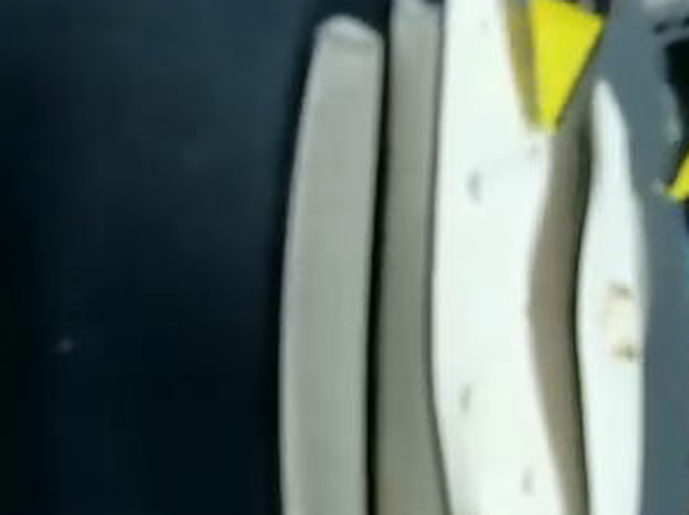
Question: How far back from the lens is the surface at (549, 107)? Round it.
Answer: 13 cm, roughly.

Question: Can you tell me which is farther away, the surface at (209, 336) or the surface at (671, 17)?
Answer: The surface at (671, 17) is more distant.

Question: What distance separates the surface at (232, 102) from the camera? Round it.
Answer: 13 cm or so.

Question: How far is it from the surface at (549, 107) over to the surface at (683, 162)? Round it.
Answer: 4 cm or so.

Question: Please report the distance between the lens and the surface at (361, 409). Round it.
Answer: The surface at (361, 409) sits about 13 cm away.

